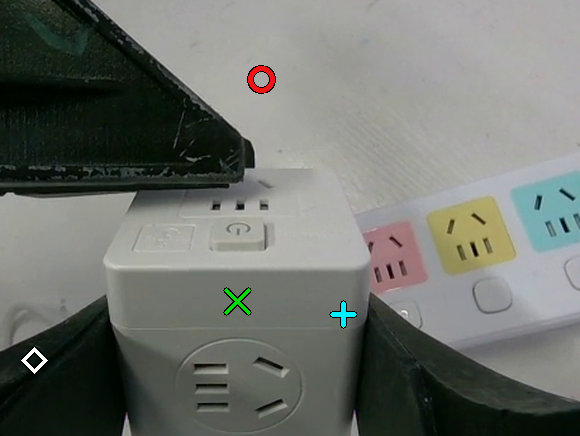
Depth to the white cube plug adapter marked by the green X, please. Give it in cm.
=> around 10.6 cm
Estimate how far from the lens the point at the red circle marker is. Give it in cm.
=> around 35.2 cm
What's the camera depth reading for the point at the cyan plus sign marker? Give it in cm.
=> around 10.9 cm
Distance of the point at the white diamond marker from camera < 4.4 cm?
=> no
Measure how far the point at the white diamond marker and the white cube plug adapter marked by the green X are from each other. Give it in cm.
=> around 4.1 cm
